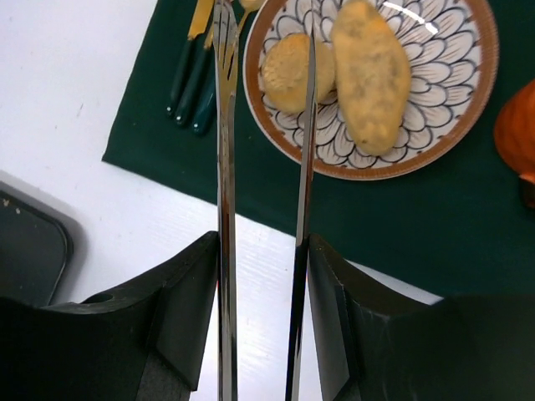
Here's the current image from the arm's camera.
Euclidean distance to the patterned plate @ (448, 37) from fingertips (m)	0.254
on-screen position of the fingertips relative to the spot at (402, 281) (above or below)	above
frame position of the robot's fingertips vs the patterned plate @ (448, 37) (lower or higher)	lower
